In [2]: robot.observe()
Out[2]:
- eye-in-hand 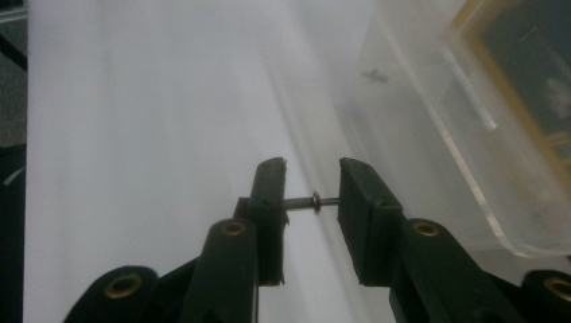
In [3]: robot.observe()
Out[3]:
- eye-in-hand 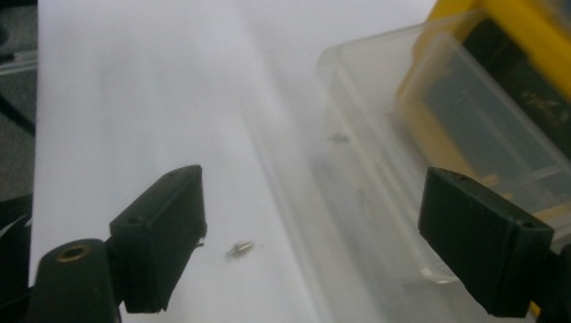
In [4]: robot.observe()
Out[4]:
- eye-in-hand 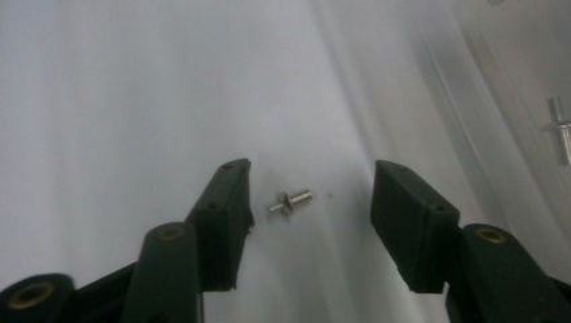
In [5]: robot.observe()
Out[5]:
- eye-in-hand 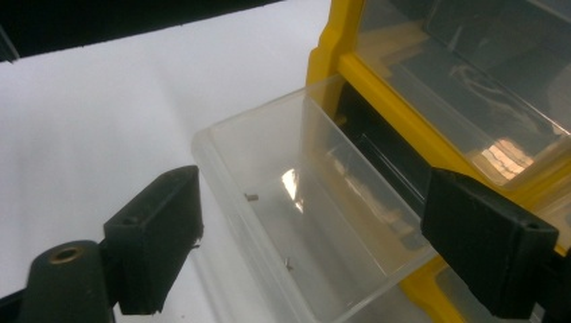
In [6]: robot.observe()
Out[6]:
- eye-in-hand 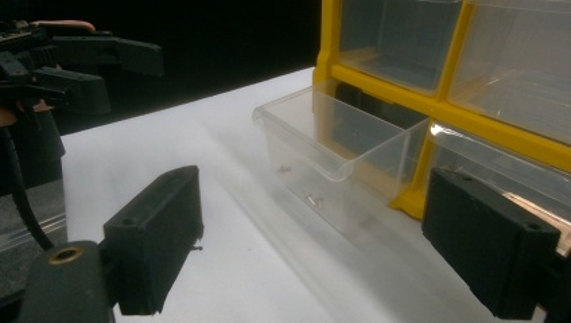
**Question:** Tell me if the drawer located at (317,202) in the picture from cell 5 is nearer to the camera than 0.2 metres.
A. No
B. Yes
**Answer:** A

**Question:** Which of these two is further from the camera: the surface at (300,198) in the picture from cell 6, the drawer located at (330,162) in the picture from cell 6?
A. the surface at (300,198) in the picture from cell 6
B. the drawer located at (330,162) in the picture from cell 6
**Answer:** A

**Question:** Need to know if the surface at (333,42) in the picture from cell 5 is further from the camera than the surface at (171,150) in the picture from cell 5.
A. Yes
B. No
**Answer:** B

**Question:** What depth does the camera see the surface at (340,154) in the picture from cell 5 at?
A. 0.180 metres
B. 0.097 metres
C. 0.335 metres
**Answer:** A

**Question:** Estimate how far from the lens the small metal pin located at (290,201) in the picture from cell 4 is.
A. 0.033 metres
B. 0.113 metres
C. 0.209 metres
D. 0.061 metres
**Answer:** B

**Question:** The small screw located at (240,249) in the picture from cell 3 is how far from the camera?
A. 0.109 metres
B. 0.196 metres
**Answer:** B

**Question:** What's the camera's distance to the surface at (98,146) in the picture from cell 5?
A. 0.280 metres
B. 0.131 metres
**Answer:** A

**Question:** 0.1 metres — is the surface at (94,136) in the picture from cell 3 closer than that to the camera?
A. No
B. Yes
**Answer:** A

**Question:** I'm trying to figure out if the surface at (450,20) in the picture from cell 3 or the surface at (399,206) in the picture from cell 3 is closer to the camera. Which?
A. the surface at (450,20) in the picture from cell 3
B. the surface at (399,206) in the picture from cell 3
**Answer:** B

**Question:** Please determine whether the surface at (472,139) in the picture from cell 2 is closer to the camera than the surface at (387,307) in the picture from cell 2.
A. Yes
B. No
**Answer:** B

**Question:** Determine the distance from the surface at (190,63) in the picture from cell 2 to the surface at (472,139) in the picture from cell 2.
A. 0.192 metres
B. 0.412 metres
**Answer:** A

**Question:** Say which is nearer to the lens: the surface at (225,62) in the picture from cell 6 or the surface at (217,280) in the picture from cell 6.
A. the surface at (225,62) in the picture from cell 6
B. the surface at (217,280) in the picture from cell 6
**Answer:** B

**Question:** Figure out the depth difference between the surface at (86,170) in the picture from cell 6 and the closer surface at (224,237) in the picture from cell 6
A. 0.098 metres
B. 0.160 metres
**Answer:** A

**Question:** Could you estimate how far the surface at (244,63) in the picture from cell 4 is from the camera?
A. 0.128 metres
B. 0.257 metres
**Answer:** A

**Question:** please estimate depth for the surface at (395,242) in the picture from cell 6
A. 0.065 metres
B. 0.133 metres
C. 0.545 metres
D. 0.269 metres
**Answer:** D

